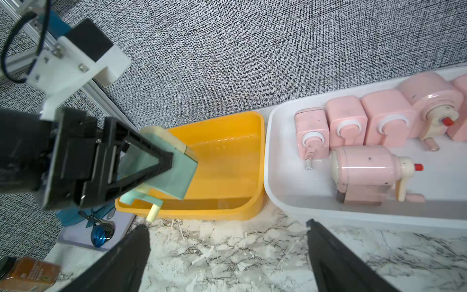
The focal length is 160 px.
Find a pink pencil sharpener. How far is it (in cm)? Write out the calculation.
Location: (312, 128)
Edge pixels: (309, 108), (316, 158)
Size in pixels = √((316 − 309)² + (158 − 108)²) = 50 px
Actual size ≈ 9.4 cm
Distance from the camera = focal length × actual size ÷ size in pixels = 160 × 9.4 ÷ 50 = 30.1 cm
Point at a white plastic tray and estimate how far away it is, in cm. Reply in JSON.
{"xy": [300, 190], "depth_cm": 31.0}
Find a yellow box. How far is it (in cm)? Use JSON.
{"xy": [224, 140], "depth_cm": 49.3}
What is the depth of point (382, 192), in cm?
21.7
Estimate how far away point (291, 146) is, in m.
0.382
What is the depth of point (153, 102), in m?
0.685
